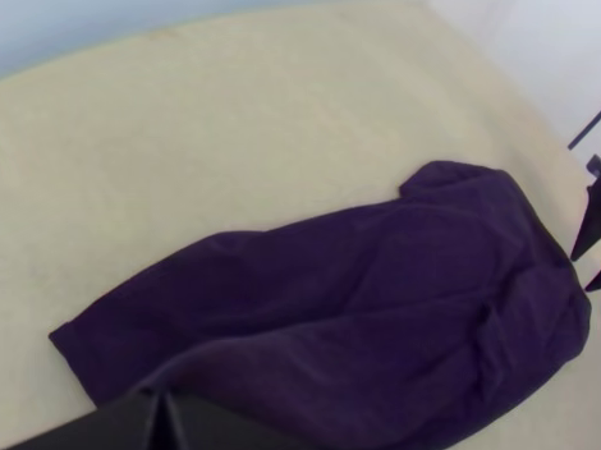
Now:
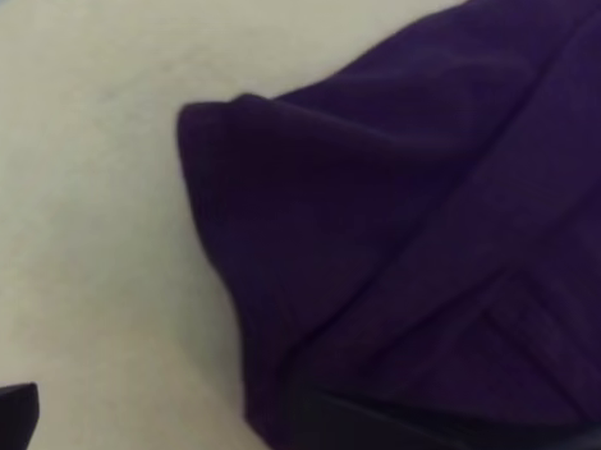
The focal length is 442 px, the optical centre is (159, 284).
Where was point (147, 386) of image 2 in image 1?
out of view
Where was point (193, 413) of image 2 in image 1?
out of view
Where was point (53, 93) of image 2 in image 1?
out of view
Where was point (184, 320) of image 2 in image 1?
out of view
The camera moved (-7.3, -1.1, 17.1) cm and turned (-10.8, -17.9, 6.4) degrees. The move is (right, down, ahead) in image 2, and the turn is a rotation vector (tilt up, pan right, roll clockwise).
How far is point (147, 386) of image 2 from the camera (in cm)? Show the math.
Same point in image 1: out of view, so can't triangulate
Depth ≈ 16.1 cm
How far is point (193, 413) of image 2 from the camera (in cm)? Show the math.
Same point in image 1: out of view, so can't triangulate
Depth ≈ 15.5 cm
